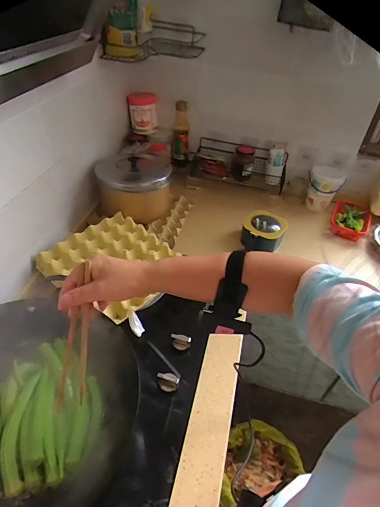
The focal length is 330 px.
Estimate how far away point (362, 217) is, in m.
0.96
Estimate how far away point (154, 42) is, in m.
0.91
